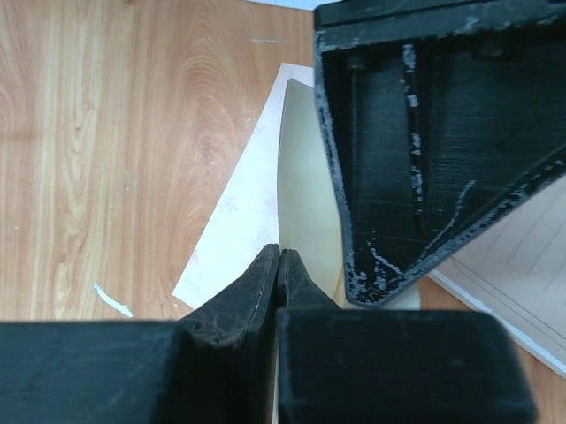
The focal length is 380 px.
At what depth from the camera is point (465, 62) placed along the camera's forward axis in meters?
0.08

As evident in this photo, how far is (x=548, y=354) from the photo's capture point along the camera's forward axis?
19.9 centimetres

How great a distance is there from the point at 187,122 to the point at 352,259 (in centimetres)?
17.4

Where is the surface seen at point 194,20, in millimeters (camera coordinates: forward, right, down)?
(254, -59, -128)

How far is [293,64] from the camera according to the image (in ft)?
0.79

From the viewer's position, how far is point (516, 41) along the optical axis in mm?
73

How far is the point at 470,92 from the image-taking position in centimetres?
8.1

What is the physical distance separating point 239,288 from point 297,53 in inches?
7.31

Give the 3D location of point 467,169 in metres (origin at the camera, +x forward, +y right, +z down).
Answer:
(0.087, 0.043, -0.010)

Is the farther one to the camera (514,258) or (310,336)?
(514,258)

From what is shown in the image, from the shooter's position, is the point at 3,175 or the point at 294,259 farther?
the point at 3,175

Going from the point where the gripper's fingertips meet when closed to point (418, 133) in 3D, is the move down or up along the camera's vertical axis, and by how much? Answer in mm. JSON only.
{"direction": "up", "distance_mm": 36}

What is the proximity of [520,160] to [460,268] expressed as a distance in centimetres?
14.9

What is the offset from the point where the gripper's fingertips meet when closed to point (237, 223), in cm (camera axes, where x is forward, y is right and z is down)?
(8.8, -2.7, -1.0)

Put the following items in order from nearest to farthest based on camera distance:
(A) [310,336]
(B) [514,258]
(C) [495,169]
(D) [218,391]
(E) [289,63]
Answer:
(A) [310,336]
(D) [218,391]
(C) [495,169]
(B) [514,258]
(E) [289,63]

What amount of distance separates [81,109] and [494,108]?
262 mm

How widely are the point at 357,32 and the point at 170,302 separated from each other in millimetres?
206

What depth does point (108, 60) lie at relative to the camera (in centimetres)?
26.1

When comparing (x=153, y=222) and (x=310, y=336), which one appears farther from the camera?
(x=153, y=222)

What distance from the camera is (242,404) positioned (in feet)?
0.20

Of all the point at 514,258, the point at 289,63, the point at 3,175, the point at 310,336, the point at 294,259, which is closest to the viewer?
the point at 310,336

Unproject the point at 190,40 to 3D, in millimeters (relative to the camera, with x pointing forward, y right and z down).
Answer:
(253, -61, -114)

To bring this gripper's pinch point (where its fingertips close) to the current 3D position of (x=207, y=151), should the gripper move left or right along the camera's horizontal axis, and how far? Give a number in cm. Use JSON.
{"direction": "left", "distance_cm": 4.8}

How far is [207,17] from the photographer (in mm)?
252

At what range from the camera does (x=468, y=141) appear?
0.09m

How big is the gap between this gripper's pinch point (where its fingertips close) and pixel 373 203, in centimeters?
5.6
